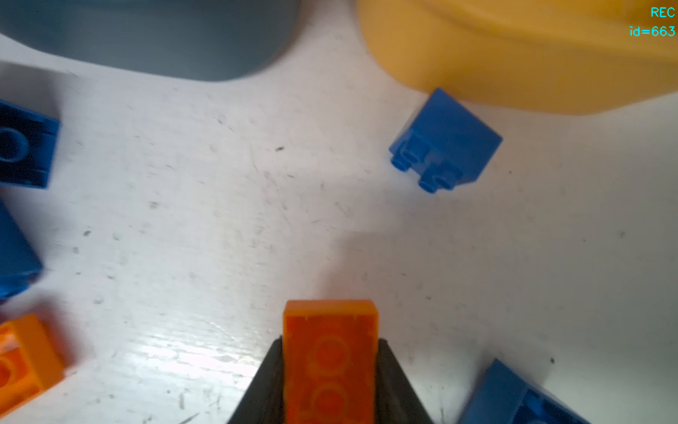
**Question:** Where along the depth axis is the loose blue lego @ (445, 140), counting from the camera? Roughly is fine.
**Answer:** Approx. 0.10 metres.

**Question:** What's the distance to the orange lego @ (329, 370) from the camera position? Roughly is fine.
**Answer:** Approx. 0.08 metres.

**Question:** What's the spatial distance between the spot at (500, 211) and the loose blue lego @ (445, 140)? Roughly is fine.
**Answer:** Approx. 0.06 metres.

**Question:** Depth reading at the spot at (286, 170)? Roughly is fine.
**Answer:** Approx. 0.12 metres.

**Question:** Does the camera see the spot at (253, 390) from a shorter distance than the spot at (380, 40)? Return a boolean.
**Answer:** True

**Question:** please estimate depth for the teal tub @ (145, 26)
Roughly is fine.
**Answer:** Approx. 0.07 metres.

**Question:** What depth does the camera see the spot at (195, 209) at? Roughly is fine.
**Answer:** Approx. 0.12 metres.

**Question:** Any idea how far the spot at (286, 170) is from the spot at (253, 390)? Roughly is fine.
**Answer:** Approx. 0.08 metres.

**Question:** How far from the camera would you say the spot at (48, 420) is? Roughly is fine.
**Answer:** Approx. 0.11 metres.

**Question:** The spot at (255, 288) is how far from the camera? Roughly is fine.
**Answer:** Approx. 0.12 metres.

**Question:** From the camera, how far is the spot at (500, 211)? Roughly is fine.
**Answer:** Approx. 0.13 metres.

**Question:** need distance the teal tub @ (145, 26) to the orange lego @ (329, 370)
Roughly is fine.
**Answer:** Approx. 0.11 metres.

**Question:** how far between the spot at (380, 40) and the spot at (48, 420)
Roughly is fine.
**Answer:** Approx. 0.22 metres.

